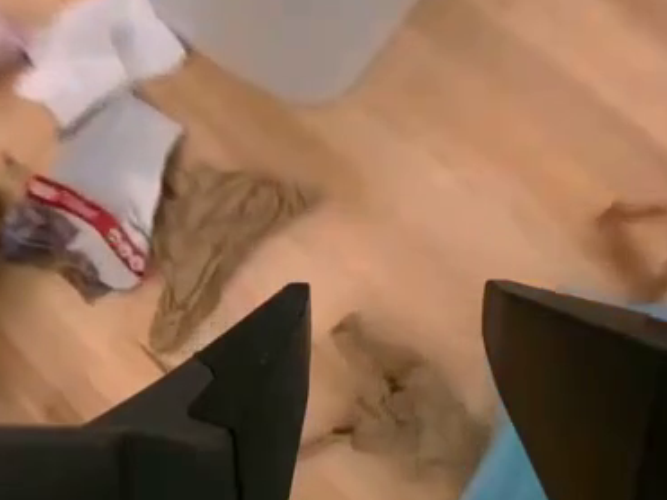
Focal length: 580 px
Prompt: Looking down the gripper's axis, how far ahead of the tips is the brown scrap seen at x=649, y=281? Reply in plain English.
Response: Close to 196 mm.

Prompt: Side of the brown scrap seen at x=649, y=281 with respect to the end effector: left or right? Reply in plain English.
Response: Right for the brown scrap seen at x=649, y=281.

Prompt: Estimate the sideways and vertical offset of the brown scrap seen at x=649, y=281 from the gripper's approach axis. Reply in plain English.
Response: It's 163 mm right and 100 mm down in the gripper's frame.

